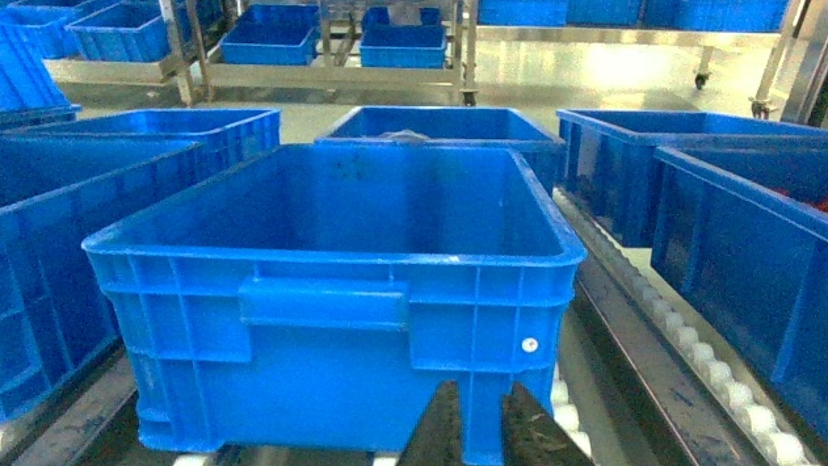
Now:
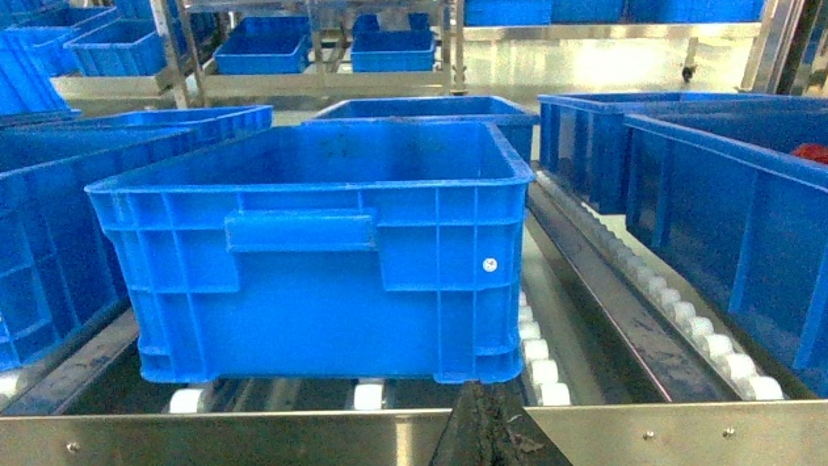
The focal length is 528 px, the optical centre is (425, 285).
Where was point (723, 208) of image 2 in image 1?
[769, 267]
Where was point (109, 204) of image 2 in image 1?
[109, 261]
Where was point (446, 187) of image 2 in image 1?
[489, 265]
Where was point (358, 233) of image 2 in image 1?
[388, 311]
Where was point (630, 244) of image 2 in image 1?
[655, 283]
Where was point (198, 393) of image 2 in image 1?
[201, 462]
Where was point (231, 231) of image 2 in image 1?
[245, 303]
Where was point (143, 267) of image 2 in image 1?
[145, 329]
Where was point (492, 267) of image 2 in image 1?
[532, 347]
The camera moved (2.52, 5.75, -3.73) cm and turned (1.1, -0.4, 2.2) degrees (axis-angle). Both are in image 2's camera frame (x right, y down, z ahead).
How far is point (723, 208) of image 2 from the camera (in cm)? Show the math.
Same point in image 1: (769, 267)
Lens distortion: small
Corrected for the turn = (769, 267) rotated by (-1.1, 0.4, -2.2) degrees = (773, 264)
Shift in y = 264 − 208 = 56 px
Pixels from centre = 264 − 285 = -21 px
Depth = (focal length × move down − pixels from centre × move ahead) / shift = (528 × 5.75 − (-21) × (-3.73)) / 56 = (3036 − 78.33) / 56 = 2957.67 / 56 = 52.8 cm
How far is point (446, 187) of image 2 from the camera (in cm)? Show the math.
Same point in image 1: (489, 265)
Lens distortion: small
Corrected for the turn = (489, 265) rotated by (-1.1, 0.4, -2.2) degrees = (492, 273)
Shift in y = 273 − 187 = 86 px
Pixels from centre = 273 − 285 = -12 px
Depth = (focal length × move down − pixels from centre × move ahead) / shift = (528 × 5.75 − (-12) × (-3.73)) / 86 = (3036 − 44.76) / 86 = 2991.24 / 86 = 34.8 cm
